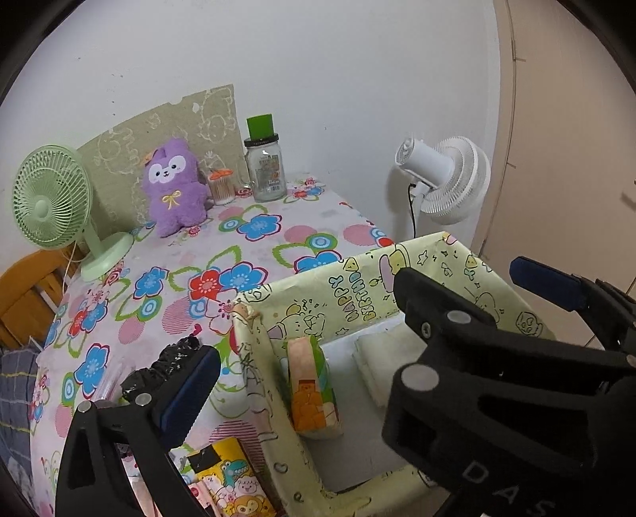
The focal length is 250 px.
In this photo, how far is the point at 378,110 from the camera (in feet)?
1.93

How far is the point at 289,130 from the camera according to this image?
54.8cm

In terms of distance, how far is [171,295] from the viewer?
31.2 centimetres

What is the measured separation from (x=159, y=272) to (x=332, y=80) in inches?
24.04

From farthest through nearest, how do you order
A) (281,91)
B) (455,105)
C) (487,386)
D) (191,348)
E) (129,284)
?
(455,105) > (281,91) > (129,284) > (191,348) > (487,386)

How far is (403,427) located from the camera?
4.6 centimetres

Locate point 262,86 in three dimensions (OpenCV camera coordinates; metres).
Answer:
(-0.140, -0.464, 0.445)

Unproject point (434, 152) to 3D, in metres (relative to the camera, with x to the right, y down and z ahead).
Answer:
(0.315, -0.344, 0.558)

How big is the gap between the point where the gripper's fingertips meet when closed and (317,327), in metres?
0.08

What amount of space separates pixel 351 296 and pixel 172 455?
0.753 feet

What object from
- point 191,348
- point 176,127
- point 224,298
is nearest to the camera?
point 191,348

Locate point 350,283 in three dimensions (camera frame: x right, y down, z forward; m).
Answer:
(0.024, 0.005, 0.192)

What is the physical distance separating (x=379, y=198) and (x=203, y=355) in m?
0.80

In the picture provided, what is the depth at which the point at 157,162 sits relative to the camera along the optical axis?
40.7 cm

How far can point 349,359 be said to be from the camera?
21.6 centimetres

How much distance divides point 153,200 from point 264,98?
354 mm

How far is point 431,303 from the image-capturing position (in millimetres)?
81

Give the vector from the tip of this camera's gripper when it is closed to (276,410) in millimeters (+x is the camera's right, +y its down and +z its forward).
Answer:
(-24, 39, -10)

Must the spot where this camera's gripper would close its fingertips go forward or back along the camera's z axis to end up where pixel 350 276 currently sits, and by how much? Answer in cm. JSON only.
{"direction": "forward", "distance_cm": 5.8}

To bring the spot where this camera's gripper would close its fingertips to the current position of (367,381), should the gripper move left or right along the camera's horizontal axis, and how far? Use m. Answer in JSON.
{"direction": "right", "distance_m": 0.039}

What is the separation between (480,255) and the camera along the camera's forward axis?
111.4 centimetres

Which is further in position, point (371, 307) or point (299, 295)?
point (371, 307)

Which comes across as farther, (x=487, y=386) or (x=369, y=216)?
(x=369, y=216)

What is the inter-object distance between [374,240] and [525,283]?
26.9 centimetres

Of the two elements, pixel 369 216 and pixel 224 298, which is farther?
pixel 369 216

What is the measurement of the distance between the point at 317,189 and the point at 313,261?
0.845ft

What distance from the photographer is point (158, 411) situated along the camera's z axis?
60 mm
